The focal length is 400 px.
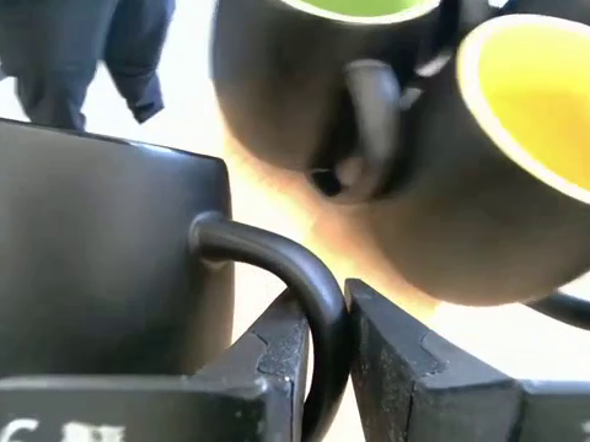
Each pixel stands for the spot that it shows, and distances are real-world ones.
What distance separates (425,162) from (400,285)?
0.275ft

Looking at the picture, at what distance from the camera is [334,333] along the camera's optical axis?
85mm

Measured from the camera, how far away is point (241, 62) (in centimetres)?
17.7

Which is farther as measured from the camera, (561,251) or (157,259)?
(561,251)

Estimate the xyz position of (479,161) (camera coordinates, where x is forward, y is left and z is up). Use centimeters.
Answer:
(13.2, -6.1, 2.0)

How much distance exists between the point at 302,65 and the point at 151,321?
116 millimetres

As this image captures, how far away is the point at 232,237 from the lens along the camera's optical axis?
88 mm

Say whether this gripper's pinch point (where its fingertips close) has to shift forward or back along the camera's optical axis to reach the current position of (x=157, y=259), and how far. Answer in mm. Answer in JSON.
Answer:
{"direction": "back", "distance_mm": 25}

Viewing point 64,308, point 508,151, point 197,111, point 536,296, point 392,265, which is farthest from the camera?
point 197,111

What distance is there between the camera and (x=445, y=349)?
6.7 cm

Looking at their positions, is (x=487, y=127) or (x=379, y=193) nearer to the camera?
(x=487, y=127)

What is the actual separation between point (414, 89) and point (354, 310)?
10.9 cm

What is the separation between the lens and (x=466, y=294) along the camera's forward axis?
7.09 inches

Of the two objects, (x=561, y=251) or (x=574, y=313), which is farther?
(x=574, y=313)

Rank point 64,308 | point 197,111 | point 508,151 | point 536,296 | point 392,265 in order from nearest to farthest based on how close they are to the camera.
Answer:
point 64,308
point 508,151
point 536,296
point 392,265
point 197,111

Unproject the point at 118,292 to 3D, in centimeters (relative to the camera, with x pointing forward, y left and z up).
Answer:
(8.1, 3.6, -1.5)

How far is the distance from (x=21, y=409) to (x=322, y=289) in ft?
0.19

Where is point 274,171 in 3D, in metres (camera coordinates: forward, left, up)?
(0.232, 0.012, 0.029)

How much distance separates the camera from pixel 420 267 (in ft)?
0.60

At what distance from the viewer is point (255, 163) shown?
0.23m

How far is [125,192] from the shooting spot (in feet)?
0.26

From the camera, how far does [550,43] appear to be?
0.16m

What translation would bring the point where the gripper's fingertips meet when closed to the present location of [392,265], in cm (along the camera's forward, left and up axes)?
(10.7, -4.5, -0.4)

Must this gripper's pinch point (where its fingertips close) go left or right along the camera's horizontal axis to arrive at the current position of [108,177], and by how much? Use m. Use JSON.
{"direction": "left", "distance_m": 0.044}

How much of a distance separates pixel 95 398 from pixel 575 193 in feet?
0.45

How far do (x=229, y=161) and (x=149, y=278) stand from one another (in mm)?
154

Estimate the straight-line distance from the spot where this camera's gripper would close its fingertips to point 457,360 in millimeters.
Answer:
50
